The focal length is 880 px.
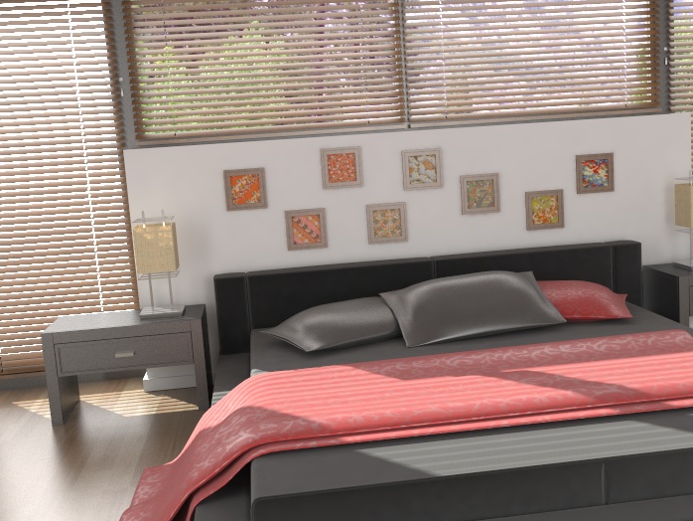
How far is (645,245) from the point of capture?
15.2ft

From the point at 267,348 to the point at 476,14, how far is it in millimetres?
2143

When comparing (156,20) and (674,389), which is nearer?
(674,389)

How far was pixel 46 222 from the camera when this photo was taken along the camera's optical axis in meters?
4.55

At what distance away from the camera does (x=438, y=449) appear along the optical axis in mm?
2439

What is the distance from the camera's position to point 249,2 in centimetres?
454

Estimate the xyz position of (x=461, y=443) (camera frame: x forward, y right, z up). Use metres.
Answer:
(2.47, 0.32, -0.52)

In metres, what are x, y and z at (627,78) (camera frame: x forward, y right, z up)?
(4.81, 1.54, 1.00)

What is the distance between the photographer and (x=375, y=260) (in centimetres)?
437

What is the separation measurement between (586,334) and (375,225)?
1273mm

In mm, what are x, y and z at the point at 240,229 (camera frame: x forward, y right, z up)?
(4392, -525, 155)

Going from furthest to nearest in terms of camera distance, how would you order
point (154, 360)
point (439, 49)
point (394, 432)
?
point (439, 49) → point (154, 360) → point (394, 432)

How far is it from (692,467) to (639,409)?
310mm

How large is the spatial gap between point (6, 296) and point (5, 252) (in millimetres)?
235

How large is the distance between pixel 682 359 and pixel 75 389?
9.20 feet

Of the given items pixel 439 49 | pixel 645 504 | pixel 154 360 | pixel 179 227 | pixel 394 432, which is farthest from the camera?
pixel 439 49

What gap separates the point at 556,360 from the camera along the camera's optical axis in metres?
3.18

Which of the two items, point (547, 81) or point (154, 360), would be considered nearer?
point (154, 360)

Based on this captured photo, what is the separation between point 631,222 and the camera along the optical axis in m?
4.61

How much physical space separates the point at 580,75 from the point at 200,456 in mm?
3137

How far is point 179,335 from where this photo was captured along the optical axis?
13.1 feet

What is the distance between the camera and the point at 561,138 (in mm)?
4512
